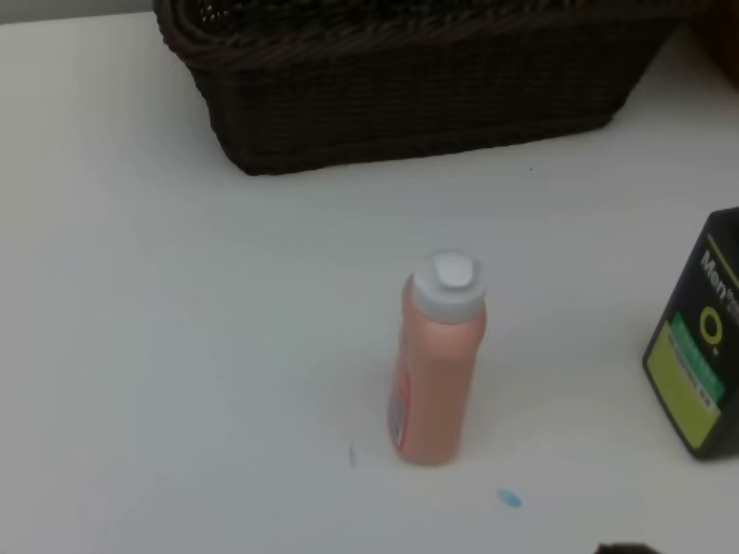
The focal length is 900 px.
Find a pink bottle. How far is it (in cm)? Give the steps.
Position in the image: (439, 363)
Opposite edges: (397, 353), (475, 362)
Size in pixels = √((475 - 397)² + (362 - 353)²) = 79 px
True size ≈ 3.2 cm
Distance = focal length × true size / size in pixels = 900 × 3.2 / 79 = 36.5 cm
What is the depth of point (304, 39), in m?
0.471
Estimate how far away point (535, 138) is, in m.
0.572
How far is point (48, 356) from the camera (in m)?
0.476
